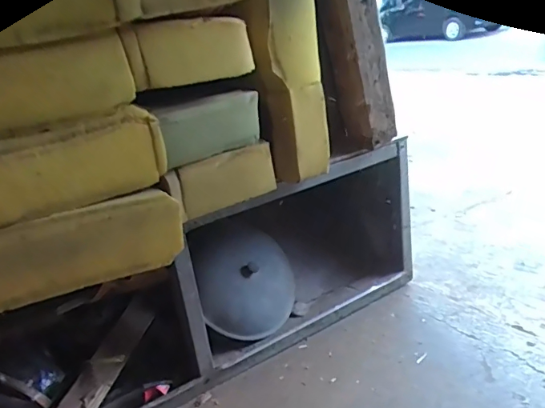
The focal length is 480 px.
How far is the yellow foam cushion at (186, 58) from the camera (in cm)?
77.1
